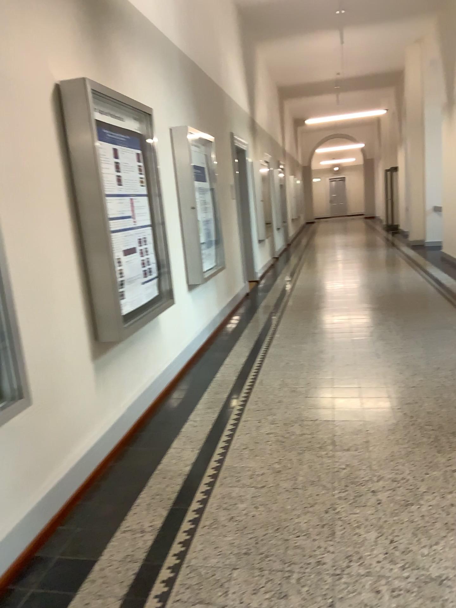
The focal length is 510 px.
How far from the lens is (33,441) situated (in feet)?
7.81

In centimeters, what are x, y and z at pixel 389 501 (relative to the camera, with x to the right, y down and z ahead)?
(77, 96, 244)

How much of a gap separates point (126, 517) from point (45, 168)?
1800 mm

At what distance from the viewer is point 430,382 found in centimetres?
380

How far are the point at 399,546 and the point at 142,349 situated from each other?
89.0 inches

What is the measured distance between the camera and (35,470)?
2.39 metres

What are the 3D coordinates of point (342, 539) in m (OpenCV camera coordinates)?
(0.49, 1.03, 2.19)

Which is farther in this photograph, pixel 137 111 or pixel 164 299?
pixel 164 299

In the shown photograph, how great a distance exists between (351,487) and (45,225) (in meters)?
2.05

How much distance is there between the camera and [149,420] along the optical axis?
11.8 ft

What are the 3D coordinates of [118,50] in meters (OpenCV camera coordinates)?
(-0.79, -1.80, 3.61)

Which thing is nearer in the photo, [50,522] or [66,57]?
[50,522]

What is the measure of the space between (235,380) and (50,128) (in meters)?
2.43

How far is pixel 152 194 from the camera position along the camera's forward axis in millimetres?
3879

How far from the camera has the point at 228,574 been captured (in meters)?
2.04

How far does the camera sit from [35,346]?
243cm

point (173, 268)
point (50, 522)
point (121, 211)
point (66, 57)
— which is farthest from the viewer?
point (173, 268)

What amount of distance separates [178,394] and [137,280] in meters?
1.07

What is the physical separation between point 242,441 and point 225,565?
42.5 inches

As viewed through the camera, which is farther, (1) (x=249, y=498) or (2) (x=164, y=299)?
(2) (x=164, y=299)

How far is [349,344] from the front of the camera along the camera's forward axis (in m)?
4.90

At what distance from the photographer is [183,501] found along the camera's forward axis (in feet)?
8.44

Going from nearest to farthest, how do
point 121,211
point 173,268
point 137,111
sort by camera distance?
point 121,211 → point 137,111 → point 173,268
